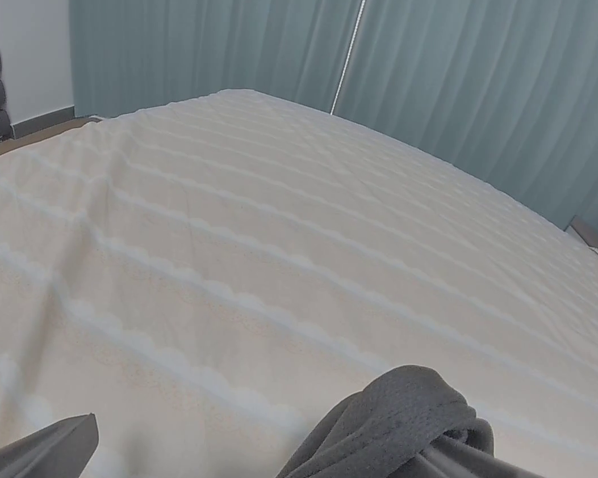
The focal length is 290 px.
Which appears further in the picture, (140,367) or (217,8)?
(217,8)

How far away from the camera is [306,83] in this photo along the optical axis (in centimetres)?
127.8

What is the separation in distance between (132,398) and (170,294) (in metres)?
0.090

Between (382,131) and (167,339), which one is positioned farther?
(382,131)

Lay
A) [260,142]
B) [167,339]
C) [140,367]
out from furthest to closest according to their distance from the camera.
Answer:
1. [260,142]
2. [167,339]
3. [140,367]

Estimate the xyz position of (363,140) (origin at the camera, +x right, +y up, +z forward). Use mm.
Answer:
(186, 276, 832)

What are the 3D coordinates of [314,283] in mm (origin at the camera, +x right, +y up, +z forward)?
(15, -41, 278)

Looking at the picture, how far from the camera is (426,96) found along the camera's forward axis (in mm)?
1205

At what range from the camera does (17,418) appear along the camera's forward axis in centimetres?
9.9

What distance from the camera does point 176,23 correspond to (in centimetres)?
124.6

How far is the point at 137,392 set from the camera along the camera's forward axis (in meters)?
0.144

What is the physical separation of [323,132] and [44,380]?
0.770m

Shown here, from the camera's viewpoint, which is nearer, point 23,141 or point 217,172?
point 217,172

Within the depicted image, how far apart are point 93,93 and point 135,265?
79.00 inches

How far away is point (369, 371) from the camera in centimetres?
21.7

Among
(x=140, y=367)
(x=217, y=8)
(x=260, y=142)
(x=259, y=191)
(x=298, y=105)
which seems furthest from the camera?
(x=217, y=8)

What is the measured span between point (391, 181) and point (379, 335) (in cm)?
41.8

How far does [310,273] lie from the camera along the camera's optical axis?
288 mm

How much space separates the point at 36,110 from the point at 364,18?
1.840 meters

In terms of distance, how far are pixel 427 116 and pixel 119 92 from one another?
1.688m

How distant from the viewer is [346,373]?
0.208m

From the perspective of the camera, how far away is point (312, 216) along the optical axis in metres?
0.379

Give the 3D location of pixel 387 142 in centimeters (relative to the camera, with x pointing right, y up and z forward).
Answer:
(27.9, 30.1, 91.8)
